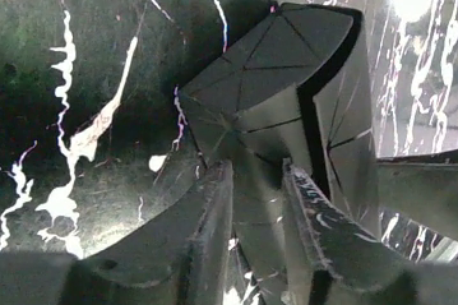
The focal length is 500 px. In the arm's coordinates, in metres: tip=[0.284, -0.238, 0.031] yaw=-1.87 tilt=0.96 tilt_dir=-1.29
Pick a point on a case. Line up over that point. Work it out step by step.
Case: pixel (287, 75)
Where the gripper would land: (255, 176)
Gap right in the picture ~ 0.006 m
Gap up in the picture ~ 0.031 m
Picture right, in the arm's axes = (cos(yaw), sin(yaw)) = (cos(-1.87), sin(-1.87)) = (-0.295, -0.956)
Picture up, in the arm's axes = (-sin(yaw), cos(yaw)) = (0.956, -0.295)
Move = gap right * picture right + gap up * picture up = 0.006 * (-0.295, -0.956) + 0.031 * (0.956, -0.295) = (0.028, -0.015) m
Goal = tip + move = (0.284, -0.238) + (0.028, -0.015) = (0.312, -0.253) m
Distance to move = sqrt(0.028**2 + (-0.015)**2) = 0.032 m
Already lined up (within 0.02 m)? 0.032 >= 0.02, so no
